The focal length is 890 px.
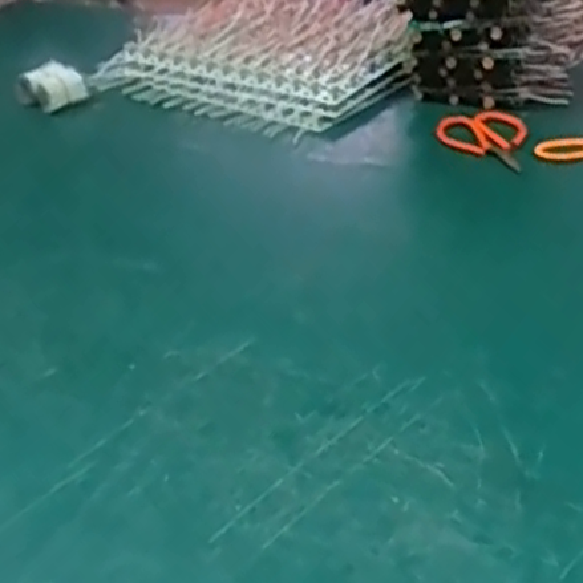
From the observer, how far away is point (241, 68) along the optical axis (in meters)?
0.982

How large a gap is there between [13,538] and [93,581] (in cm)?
5.3

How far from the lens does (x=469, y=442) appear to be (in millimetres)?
472

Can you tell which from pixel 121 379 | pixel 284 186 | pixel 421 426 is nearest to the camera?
pixel 421 426

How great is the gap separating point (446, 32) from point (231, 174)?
0.255 metres

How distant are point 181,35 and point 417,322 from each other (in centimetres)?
63.7

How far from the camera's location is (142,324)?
594 millimetres

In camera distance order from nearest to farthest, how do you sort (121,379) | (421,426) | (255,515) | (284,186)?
(255,515), (421,426), (121,379), (284,186)

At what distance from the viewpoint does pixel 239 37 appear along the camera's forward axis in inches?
41.13

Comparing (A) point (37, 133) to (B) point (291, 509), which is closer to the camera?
(B) point (291, 509)

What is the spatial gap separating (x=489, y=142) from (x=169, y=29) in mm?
468

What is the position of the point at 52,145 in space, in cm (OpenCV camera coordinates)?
(-25.2, -15.4, 94.3)

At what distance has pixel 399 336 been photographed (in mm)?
564

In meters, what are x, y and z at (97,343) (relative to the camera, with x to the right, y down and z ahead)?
(-0.125, 0.033, 0.575)

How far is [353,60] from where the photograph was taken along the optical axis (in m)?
0.956

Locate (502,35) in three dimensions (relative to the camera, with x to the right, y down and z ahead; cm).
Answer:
(20.2, -24.5, 84.6)

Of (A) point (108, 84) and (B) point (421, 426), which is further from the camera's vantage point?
(A) point (108, 84)

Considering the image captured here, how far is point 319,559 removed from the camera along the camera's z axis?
0.416 meters

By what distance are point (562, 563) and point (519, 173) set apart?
0.438m

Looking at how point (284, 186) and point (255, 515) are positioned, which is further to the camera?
point (284, 186)

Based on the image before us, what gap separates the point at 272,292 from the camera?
2.029 feet

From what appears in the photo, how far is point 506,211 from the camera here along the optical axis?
703 mm

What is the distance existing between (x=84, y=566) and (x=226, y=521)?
7.0 centimetres
